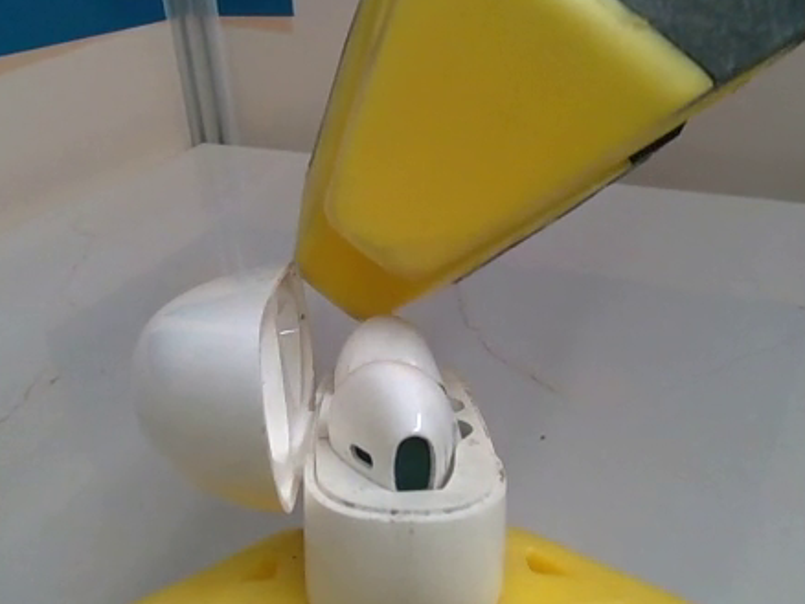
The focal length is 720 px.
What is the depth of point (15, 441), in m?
0.350
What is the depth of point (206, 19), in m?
0.788
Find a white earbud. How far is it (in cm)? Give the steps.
Position in the image: (396, 426)
Opposite edges: (333, 385), (457, 425)
Apparent span = √((457 − 333)² + (425 − 385)²) = 130 px
Real span ≈ 1.3 cm
Distance from the camera = focal length × real span ÷ apparent span = 720 × 1.3 ÷ 130 = 7.2 cm
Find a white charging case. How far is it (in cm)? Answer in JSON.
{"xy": [405, 571], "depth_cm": 6.4}
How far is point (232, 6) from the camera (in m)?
0.784
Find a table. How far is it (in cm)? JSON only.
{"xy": [759, 399], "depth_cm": 34.9}
